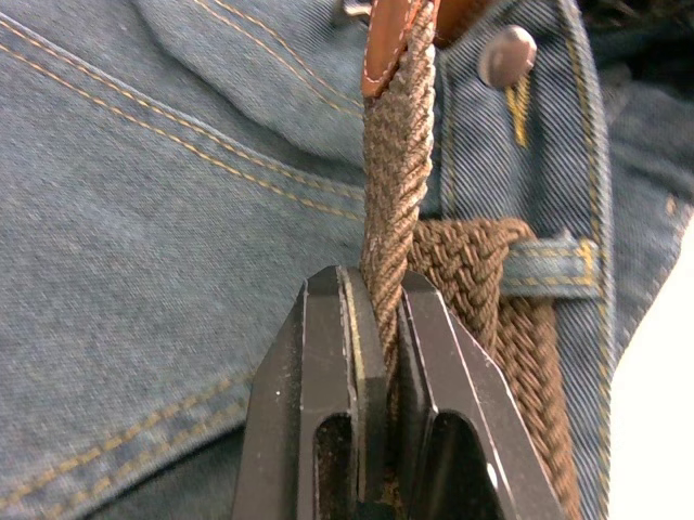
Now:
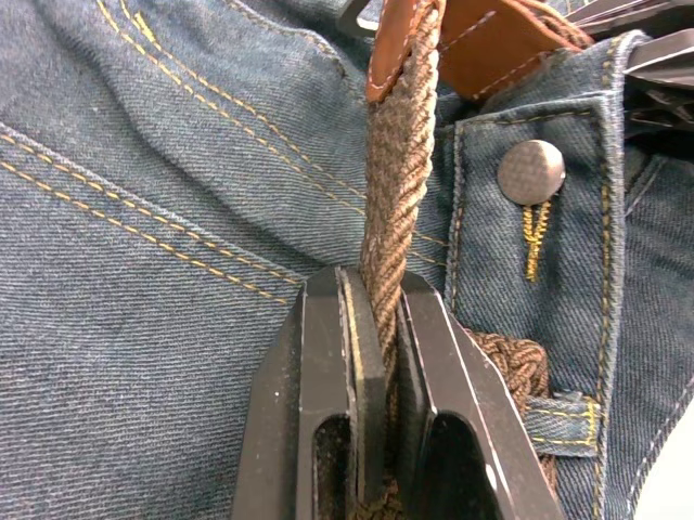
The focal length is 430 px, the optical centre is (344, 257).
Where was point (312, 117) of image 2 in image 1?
[317, 37]
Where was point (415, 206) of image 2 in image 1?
on the gripper
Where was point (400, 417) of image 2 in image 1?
on the gripper
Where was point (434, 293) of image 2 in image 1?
on the gripper
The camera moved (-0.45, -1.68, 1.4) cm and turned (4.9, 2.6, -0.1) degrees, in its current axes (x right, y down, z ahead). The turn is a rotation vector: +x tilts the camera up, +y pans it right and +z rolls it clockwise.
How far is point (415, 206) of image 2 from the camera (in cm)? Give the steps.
In image 1: it moves with the camera, so can't triangulate
Depth ≈ 6.9 cm
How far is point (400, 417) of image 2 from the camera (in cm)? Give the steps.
In image 1: it moves with the camera, so can't triangulate
Depth ≈ 6.4 cm
